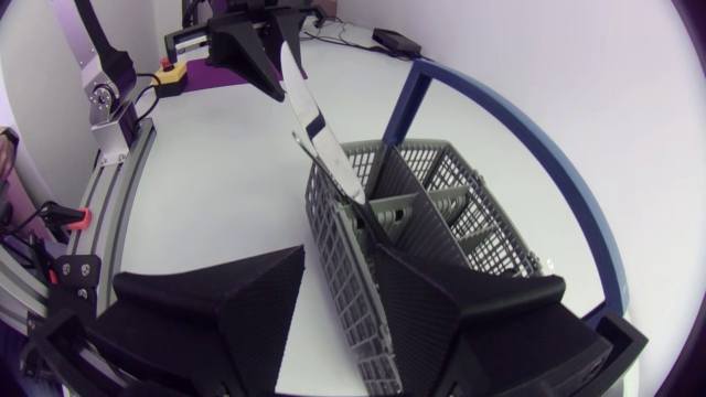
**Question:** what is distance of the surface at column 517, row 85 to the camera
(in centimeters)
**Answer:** About 56.0 centimeters.

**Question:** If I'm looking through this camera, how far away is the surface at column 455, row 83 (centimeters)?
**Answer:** About 13.2 centimeters.

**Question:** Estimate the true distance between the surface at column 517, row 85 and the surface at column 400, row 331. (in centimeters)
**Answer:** About 76.6 centimeters.

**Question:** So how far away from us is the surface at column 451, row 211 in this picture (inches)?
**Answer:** About 9.1 inches.

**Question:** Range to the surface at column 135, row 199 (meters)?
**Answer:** About 0.269 meters.

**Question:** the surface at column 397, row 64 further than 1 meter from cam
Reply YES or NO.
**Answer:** NO.

